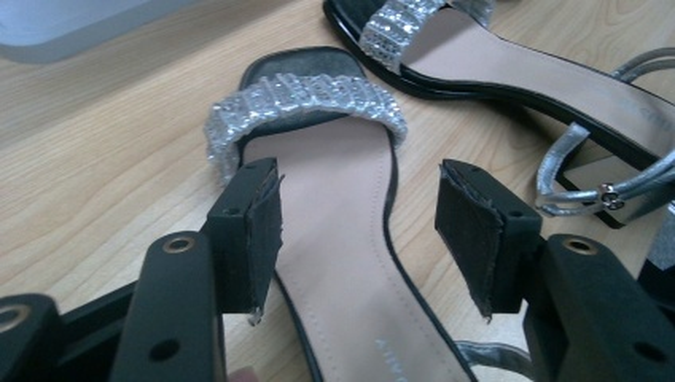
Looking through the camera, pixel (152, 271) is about 6 cm away.
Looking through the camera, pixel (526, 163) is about 22 cm away.
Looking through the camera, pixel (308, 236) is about 15 cm away.
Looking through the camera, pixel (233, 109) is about 14 cm away.
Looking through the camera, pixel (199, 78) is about 20 cm away.
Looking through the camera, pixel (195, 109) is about 19 cm away.
